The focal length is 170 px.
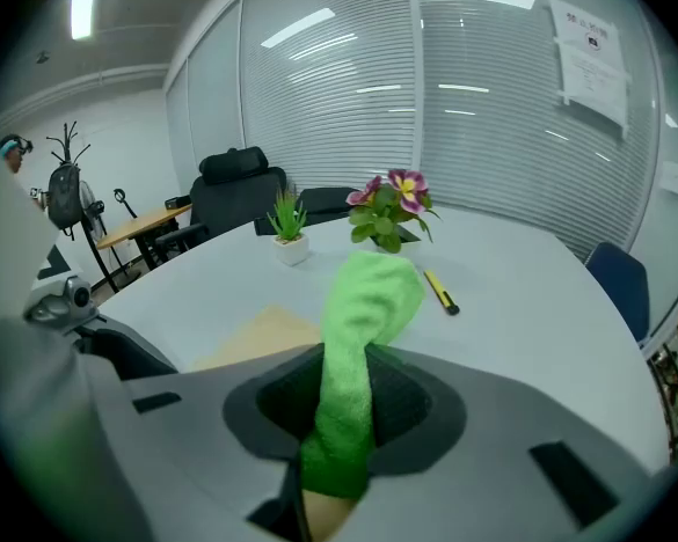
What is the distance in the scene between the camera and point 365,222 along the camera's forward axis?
7.45 inches

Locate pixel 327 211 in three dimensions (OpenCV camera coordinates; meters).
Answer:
(-0.036, -0.181, 0.513)

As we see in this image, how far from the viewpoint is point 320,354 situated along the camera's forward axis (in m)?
0.098

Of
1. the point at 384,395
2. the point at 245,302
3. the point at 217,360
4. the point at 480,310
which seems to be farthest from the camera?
the point at 245,302

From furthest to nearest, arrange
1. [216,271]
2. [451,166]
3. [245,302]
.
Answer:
[451,166] > [216,271] > [245,302]

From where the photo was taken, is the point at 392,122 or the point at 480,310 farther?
the point at 392,122

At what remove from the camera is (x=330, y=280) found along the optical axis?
10.38 inches

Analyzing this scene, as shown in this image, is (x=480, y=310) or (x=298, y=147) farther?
(x=298, y=147)

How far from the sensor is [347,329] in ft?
0.330

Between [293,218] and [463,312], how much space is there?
0.282 meters

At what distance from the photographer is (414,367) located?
75 mm

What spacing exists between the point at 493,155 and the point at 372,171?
1.538ft

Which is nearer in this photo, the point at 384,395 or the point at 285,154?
the point at 384,395

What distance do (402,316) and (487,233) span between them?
460mm

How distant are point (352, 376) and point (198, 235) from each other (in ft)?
3.169

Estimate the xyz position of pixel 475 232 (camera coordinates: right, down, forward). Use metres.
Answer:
(0.363, -0.100, 0.384)

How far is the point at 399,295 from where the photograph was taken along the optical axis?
4.54 inches

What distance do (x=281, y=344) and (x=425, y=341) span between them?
143 millimetres

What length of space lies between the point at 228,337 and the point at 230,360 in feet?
0.267

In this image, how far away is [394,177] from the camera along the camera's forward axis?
0.555 feet

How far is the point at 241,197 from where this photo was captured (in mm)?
822

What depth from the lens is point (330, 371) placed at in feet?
0.323

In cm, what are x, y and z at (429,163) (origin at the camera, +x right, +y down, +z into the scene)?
(34.0, -40.3, 54.5)
